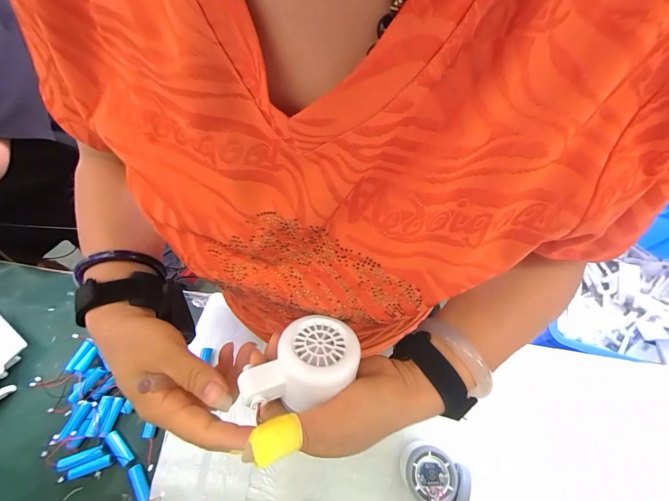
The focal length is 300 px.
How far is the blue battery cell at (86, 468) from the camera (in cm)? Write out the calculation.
Opposite edges: (65, 477), (112, 459)
Actual size ~ 6.5 cm
Size in the image = sqrt((112 - 65)**2 + (477 - 459)**2) = 50 px
Depth = focal length * actual size / size in the image = 300 * 6.5 / 50 = 39.0 cm
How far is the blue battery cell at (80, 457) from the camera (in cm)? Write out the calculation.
Opposite edges: (55, 468), (104, 449)
Actual size ~ 6.8 cm
Size in the image = sqrt((104 - 55)**2 + (468 - 449)**2) = 53 px
Depth = focal length * actual size / size in the image = 300 * 6.8 / 53 = 38.5 cm
